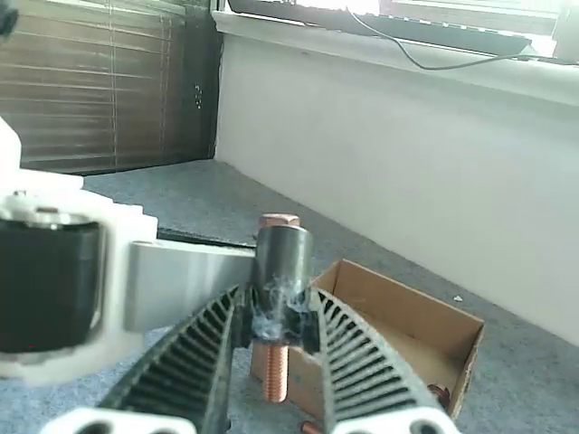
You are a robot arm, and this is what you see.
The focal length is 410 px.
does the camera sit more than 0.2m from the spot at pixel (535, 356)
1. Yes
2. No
1
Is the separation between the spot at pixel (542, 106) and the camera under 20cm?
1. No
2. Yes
1
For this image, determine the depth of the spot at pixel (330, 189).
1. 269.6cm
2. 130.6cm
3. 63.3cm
3
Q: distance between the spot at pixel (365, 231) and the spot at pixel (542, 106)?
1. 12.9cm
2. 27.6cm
2
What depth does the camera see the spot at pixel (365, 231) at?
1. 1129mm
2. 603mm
2
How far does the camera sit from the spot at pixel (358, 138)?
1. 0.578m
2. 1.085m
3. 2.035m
1
